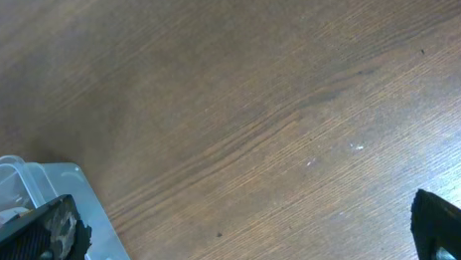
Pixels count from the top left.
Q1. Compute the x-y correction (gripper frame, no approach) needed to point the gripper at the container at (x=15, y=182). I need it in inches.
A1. left 8.8 inches, then down 5.8 inches

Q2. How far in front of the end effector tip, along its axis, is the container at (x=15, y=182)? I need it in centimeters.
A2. 18.8 centimeters

